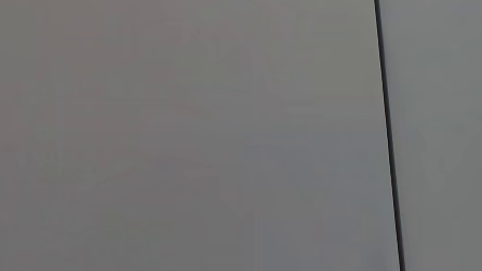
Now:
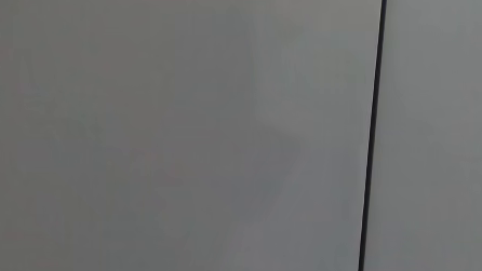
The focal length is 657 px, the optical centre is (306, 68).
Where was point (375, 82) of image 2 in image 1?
[393, 170]
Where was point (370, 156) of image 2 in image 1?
[402, 249]
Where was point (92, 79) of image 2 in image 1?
[108, 230]
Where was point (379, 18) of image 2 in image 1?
[386, 104]
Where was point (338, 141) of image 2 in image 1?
[368, 241]
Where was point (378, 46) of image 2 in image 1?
[390, 132]
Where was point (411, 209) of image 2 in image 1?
out of view
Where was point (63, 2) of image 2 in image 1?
[66, 154]
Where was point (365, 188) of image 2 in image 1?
out of view
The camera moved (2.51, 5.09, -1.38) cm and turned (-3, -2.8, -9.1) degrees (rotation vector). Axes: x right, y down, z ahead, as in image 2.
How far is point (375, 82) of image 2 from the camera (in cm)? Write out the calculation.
In image 1: (393, 170)
Lens distortion: small
Without the rotation = (393, 170) rotated by (3, 2.8, 9.1) degrees = (410, 151)
Disparity in y = 151 − 82 = 69 px
Pixels from centre = 151 − 68 = 83 px
Depth = (focal length × move down − pixels from centre × move ahead) ÷ disparity = (657 × 5.09 − 83 × (-1.38)) ÷ 69 = (3344.13 − (-114.54)) ÷ 69 = 3458.67 ÷ 69 = 50.1 cm
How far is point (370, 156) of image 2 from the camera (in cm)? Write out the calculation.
In image 1: (402, 249)
Lens distortion: small
Without the rotation = (402, 249) rotated by (3, 2.8, 9.1) degrees = (406, 229)
Disparity in y = 229 − 156 = 73 px
Pixels from centre = 229 − 68 = 161 px
Depth = (focal length × move down − pixels from centre × move ahead) ÷ disparity = (657 × 5.09 − 161 × (-1.38)) ÷ 73 = (3344.13 − (-222.18)) ÷ 73 = 3566.31 ÷ 73 = 48.9 cm
